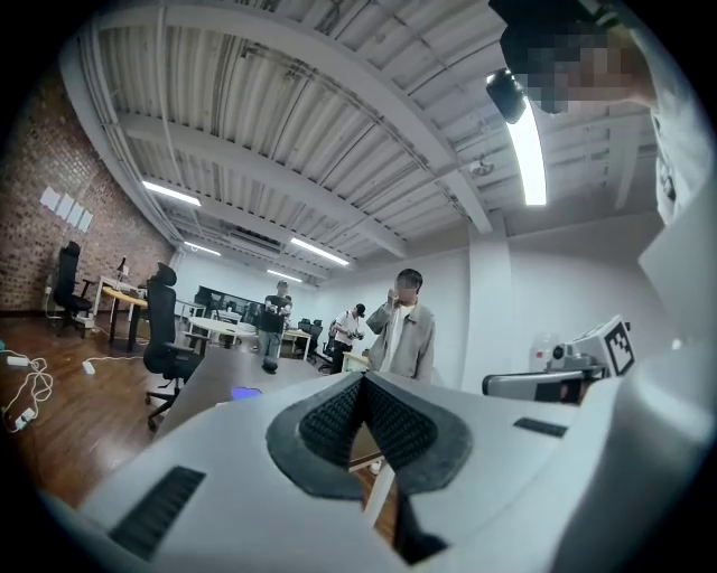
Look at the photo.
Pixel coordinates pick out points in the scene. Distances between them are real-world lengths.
What is the direct line distance between point (429,231) and point (467,304)? Round it. -> 1.5 m
Is point (500,227) or point (291,362) the nearer one? -> Point (291,362)
Compute the depth of point (387,253) in camera coordinates. Round it. -> 3.7 m
what is distance between point (291,362) and point (394,243)
Round it. -> 2.6 m
distance from point (387,253) to point (335,302)? Round it. -> 2.2 m
Which sits further from the lens, point (429,231) or point (467,304)? -> Point (429,231)
Which is further into the scene, point (335,302) or point (394,243)? -> Point (335,302)
